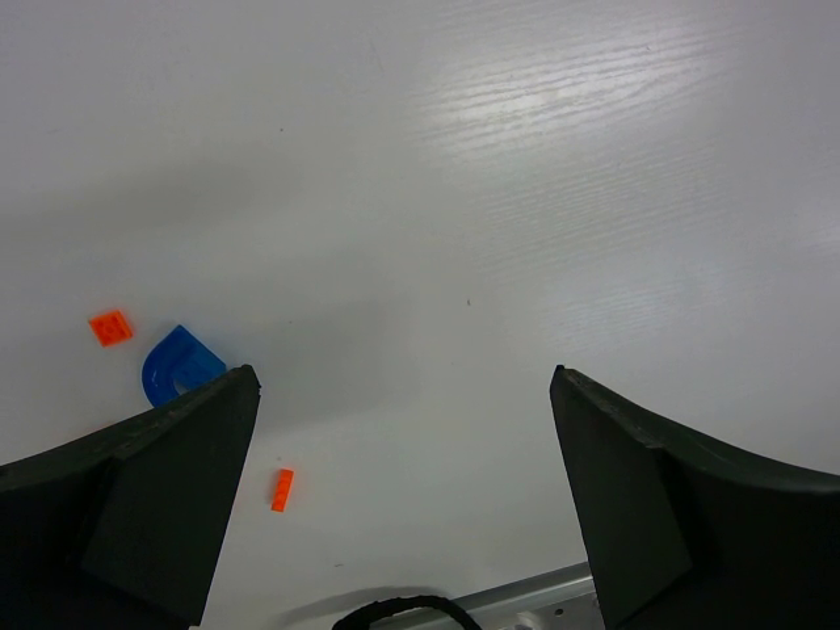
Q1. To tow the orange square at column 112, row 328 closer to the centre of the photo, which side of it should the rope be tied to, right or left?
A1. right

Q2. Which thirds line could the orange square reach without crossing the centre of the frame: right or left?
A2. left

